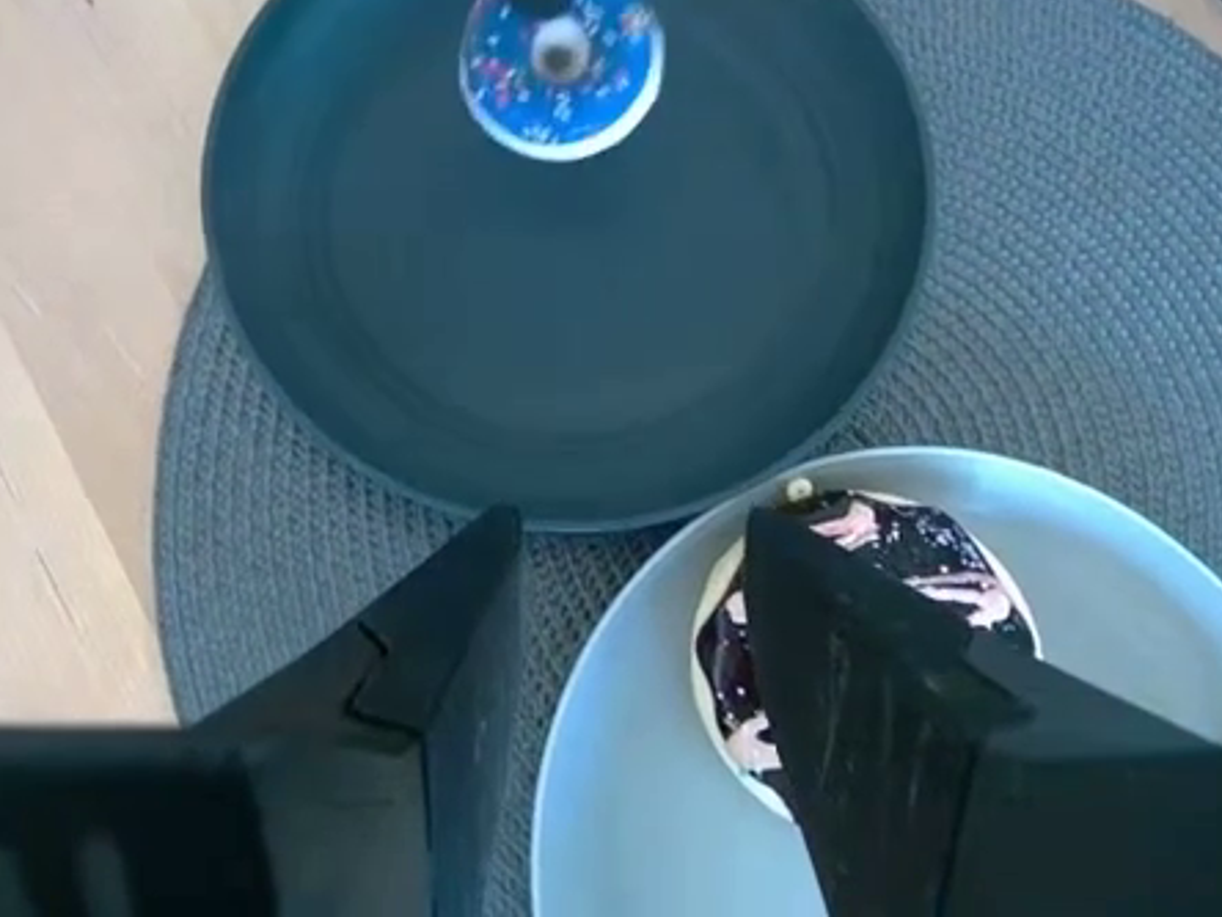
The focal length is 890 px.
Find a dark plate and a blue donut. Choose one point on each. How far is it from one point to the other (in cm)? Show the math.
Dark plate: pixel (557, 312), depth ≈ 25.3 cm
Blue donut: pixel (560, 70), depth ≈ 25.1 cm
Gap across the image ≈ 6.8 cm
Depth gap = 25.3 − 25.1 = 0.2 cm
Total distance = √(gap across the image² + depth gap²) = √(6.8² + 0.2²) = 6.8 cm
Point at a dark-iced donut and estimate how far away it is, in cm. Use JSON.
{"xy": [931, 552], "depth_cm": 21.2}
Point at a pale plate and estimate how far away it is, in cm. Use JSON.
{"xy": [626, 753], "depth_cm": 22.2}
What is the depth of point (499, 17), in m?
0.250
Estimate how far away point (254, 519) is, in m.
0.246
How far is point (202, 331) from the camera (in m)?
0.258
